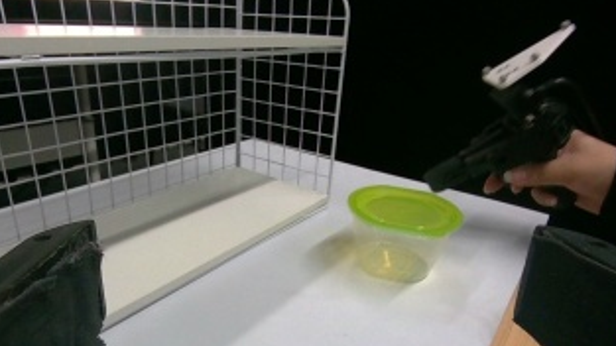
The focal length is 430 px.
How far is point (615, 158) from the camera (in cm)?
40.0
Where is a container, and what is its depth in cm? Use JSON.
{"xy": [404, 256], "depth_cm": 38.3}
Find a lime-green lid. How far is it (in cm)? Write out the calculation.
Location: (404, 209)
Edge pixels: (348, 198), (460, 220)
Span in the image = √((460 − 348)² + (220 − 198)²) = 114 px
Physical span ≈ 10.0 cm
Depth = focal length × physical span ÷ span in the image = 430 × 10.0 ÷ 114 = 37.7 cm
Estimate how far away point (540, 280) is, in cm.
8.4
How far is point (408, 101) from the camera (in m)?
0.837
